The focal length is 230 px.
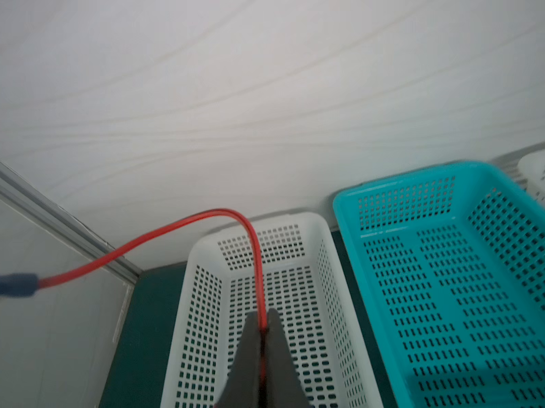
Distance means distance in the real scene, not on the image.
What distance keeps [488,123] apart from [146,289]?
74.4 centimetres

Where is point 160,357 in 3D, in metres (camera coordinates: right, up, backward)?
(-0.219, -0.279, -0.442)

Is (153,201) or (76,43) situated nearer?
(76,43)

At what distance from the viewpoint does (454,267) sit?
40.8 centimetres

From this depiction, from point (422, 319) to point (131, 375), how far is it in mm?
525

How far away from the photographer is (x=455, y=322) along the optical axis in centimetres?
36.2

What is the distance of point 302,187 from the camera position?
0.441 meters

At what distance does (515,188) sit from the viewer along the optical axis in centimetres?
35.6

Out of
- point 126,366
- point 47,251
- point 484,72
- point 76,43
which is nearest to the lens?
point 76,43

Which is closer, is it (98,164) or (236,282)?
(98,164)

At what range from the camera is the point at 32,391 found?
0.349 meters

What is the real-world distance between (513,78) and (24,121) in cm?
69.0

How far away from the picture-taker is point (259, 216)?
0.485 meters

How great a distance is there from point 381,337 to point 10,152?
0.577 metres

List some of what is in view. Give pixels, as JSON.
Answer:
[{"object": "dark blue sleeve", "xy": [8, 284]}, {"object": "single red cable", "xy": [184, 221]}]

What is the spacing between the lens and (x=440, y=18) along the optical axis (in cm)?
27.2

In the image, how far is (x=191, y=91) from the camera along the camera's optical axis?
0.968 feet

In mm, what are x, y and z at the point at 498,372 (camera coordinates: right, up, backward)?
(290, -203, -321)
